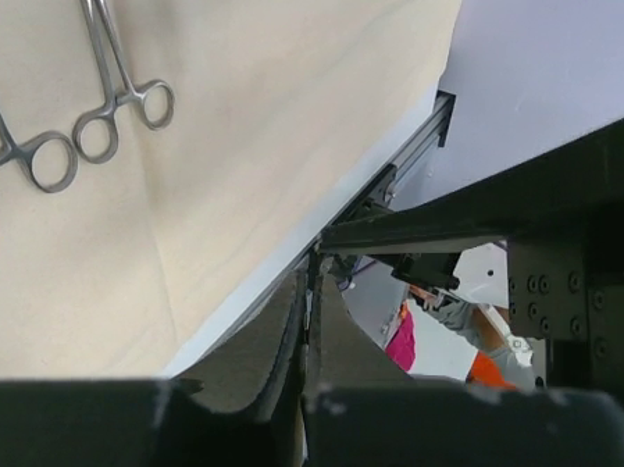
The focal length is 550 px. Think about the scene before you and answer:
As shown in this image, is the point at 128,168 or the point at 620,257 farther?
the point at 128,168

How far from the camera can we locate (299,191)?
0.481 meters

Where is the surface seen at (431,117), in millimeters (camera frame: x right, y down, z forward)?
(174, -169, 783)

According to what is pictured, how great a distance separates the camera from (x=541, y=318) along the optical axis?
0.191m

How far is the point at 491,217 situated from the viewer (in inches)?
6.67

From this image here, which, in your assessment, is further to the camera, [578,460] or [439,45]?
[439,45]

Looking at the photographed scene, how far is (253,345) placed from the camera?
3.67 inches

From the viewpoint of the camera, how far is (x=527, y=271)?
0.655 feet

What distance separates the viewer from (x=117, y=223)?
29.4 centimetres

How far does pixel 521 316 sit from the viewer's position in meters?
0.202

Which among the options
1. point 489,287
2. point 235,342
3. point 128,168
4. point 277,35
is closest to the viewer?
point 235,342

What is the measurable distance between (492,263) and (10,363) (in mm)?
419

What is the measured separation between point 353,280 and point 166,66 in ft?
1.598

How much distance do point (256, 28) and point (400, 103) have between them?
0.326 meters

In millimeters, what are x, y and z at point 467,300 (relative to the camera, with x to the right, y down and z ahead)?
(155, 67, 540)

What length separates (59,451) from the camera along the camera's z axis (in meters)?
0.031

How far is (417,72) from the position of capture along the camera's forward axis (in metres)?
0.638

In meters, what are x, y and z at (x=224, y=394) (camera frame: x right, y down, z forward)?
(-0.011, 0.021, 0.071)

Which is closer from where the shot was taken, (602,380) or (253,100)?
(602,380)

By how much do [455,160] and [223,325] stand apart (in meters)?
0.564

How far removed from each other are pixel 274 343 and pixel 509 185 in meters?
0.103

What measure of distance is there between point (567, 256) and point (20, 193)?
0.218 m

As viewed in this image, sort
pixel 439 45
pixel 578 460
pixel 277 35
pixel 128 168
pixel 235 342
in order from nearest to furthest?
pixel 578 460, pixel 235 342, pixel 128 168, pixel 277 35, pixel 439 45
